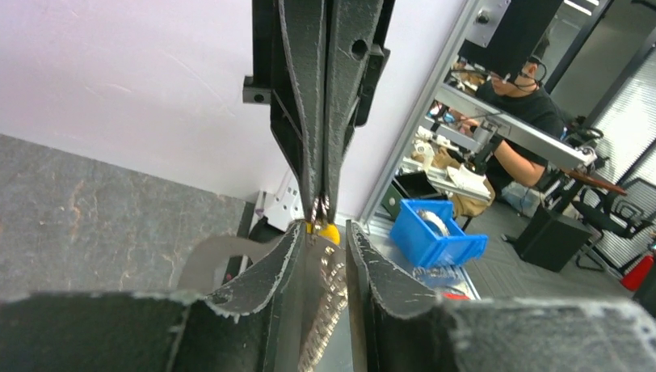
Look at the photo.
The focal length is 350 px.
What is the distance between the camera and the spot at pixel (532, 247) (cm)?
Estimated at 292.7 cm.
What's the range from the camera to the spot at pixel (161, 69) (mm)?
I'd estimate 761 mm.
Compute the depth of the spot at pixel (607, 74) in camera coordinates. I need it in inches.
157.7 in, roughly.
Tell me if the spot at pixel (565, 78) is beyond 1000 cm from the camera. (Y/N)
N
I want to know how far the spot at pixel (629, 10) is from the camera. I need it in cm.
The camera is 391.9 cm from the spot at pixel (629, 10).
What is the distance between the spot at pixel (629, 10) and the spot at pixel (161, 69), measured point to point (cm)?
It comes to 523.6 cm.
